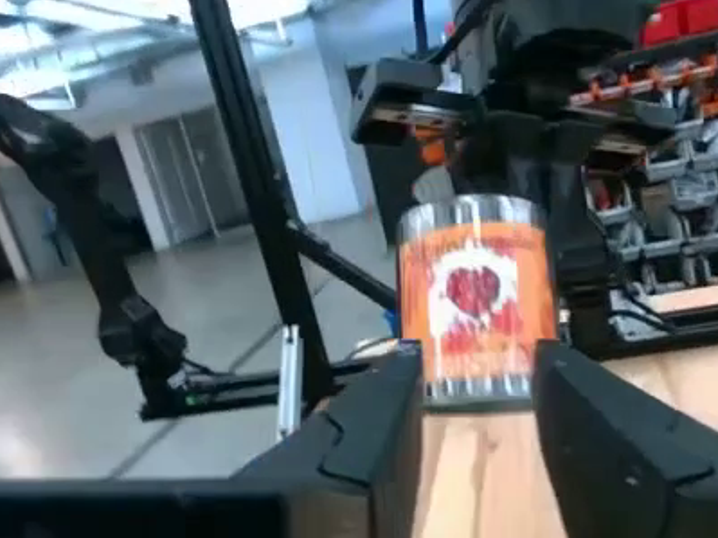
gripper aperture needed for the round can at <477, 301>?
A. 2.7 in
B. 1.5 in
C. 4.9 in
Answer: A.
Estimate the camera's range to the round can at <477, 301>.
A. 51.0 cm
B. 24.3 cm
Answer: B.
